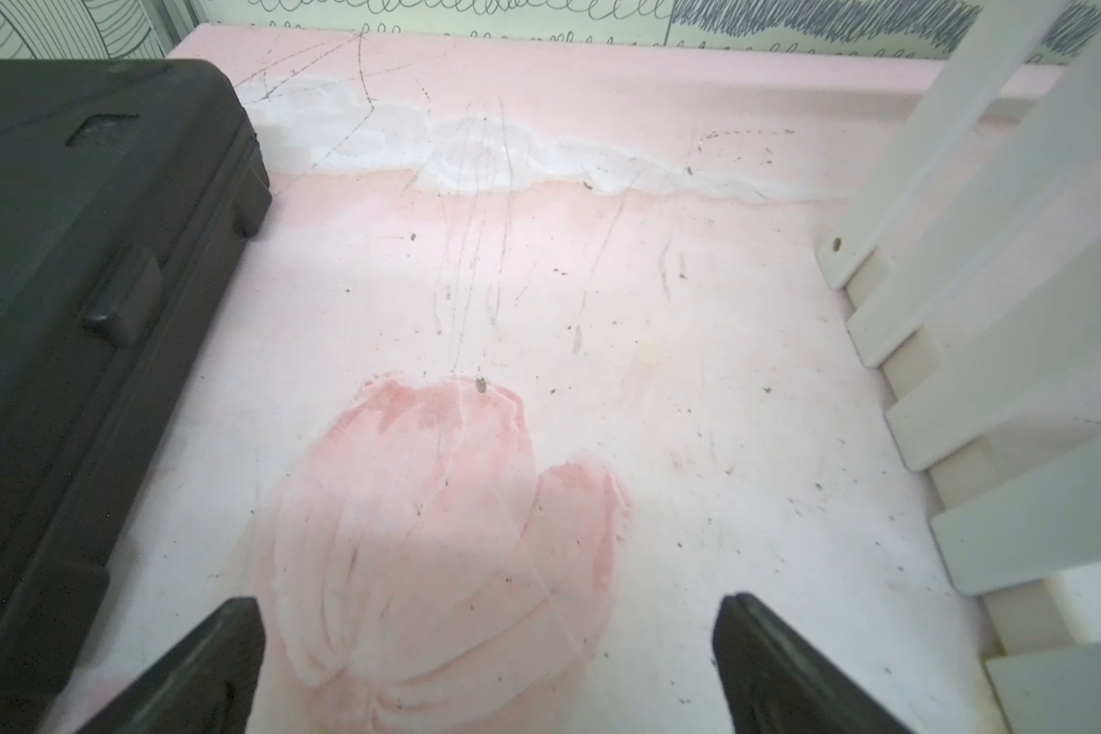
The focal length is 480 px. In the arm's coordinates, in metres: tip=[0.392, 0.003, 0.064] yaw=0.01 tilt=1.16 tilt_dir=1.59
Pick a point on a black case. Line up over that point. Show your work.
Black case: pixel (39, 204)
Going straight down, the gripper lands at: (495, 667)
Error right in the picture ≈ -0.136 m
Error up in the picture ≈ 0.104 m
Picture right, in the arm's axes = (cos(yaw), sin(yaw)) = (cos(0.01), sin(0.01)) = (1.000, 0.010)
Picture up, in the arm's axes = (-sin(yaw), cos(yaw)) = (-0.010, 1.000)
Move = error right × picture right + error up × picture up = -0.136 × (1.000, 0.010) + 0.104 × (-0.010, 1.000) = (-0.137, 0.103) m
Target = tip + move = (0.392, 0.003) + (-0.137, 0.103) = (0.255, 0.106) m
Length of the move = √((-0.137)² + 0.103²) = 0.171 m
Already lined up (within 0.02 m)? 0.171 ≥ 0.02, so no
